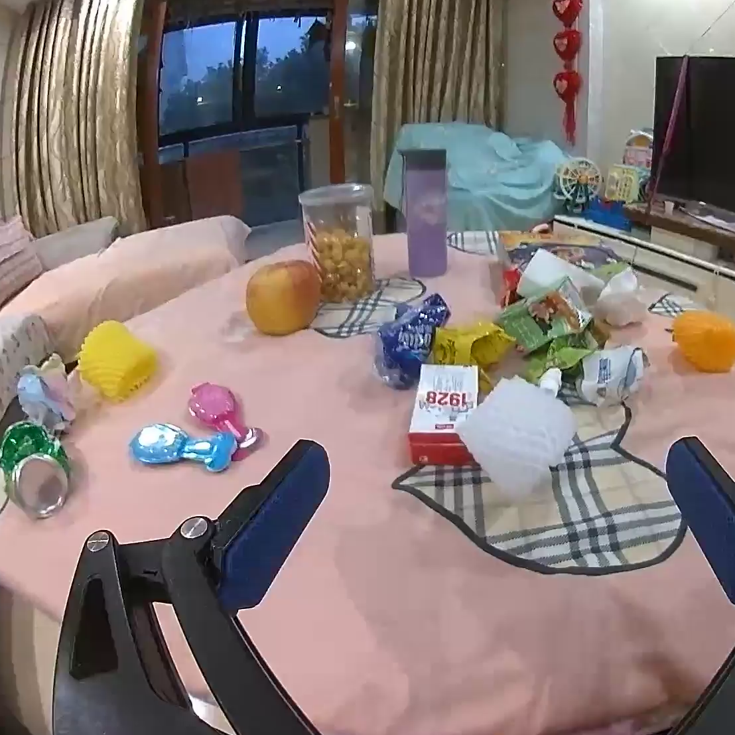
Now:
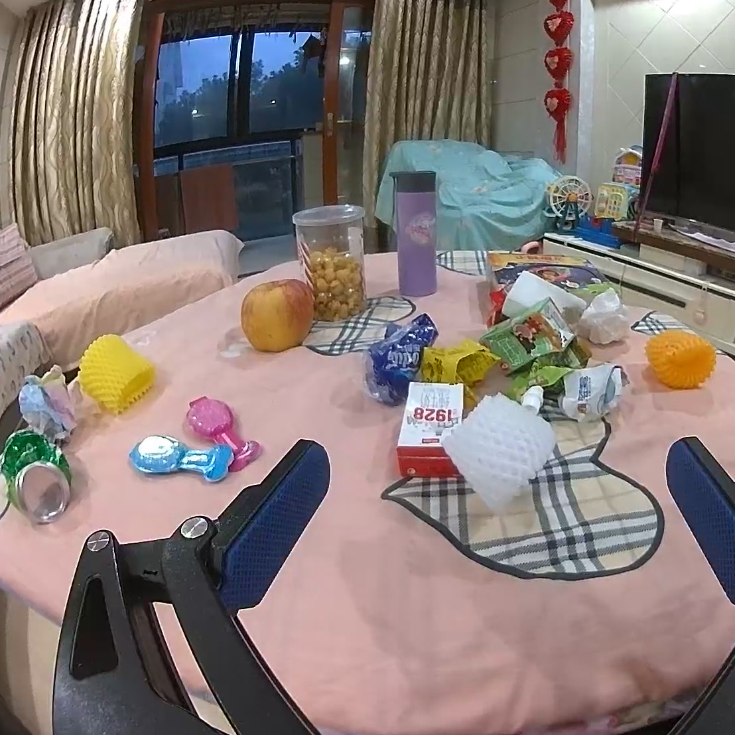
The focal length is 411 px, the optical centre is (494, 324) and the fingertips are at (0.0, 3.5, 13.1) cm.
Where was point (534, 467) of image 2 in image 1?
[554, 455]
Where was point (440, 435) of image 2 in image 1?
[454, 420]
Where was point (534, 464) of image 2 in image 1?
[555, 451]
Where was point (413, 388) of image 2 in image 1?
[425, 371]
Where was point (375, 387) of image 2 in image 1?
[385, 370]
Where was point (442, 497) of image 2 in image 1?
[456, 486]
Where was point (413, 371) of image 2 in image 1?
[425, 353]
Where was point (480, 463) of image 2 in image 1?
[496, 450]
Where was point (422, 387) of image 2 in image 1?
[435, 369]
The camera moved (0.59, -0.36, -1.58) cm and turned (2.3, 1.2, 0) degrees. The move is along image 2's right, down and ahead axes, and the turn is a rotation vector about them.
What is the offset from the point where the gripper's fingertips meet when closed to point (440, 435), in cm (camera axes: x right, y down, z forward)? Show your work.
Same point in image 1: (454, 420)
Lens distortion: small
Without the rotation = (454, 420) rotated by (-2.3, -1.2, 0) degrees = (445, 438)
Disparity in x = 445 - 440 = 5 px, too small to triangulate
Depth by eye ≈ 28.2 cm
Right of the camera ≈ -3.8 cm
Down from the camera ≈ 7.8 cm
From the fingertips = (right, down, depth) - fingertips = (-3.8, 7.8, 28.2) - (0.0, 3.5, 13.1) = (-3.8, 4.3, 15.1) cm
Would the fingertips close on that exact spot? no
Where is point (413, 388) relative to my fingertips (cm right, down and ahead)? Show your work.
Same point in image 1: (425, 371)
Lens distortion: small
Without the rotation = (425, 371) rotated by (-2.3, -1.2, 0) degrees = (416, 388)
Disparity in x = 416 - 413 = 3 px, too small to triangulate
Depth by eye ≈ 33.5 cm
Right of the camera = (x - centre x) * depth / focal length = (413 - 494) * 33.5 / 411 = -6.6 cm
Down from the camera = (y - centre y) * depth / focal length = (388 - 324) * 33.5 / 411 = 5.2 cm
From the fingertips = (right, down, depth) - fingertips = (-6.6, 5.2, 33.5) - (0.0, 3.5, 13.1) = (-6.6, 1.7, 20.4) cm
Would the fingertips close on that exact spot? no
